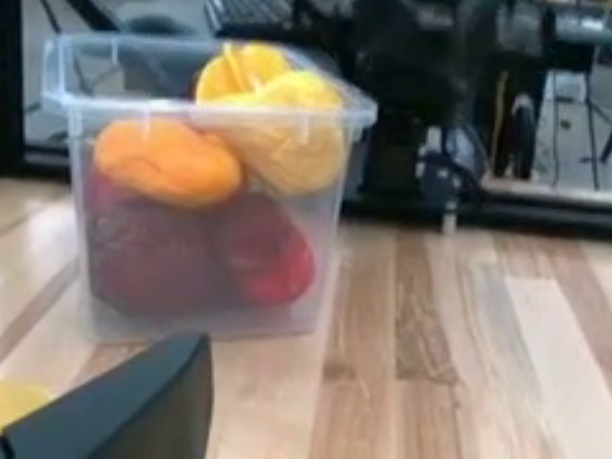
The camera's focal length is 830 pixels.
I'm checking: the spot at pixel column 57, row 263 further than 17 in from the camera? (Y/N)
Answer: Y
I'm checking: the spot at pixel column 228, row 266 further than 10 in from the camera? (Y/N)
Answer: Y
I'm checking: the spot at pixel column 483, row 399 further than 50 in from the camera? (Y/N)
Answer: N
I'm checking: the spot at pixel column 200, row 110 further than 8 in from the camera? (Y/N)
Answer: Y
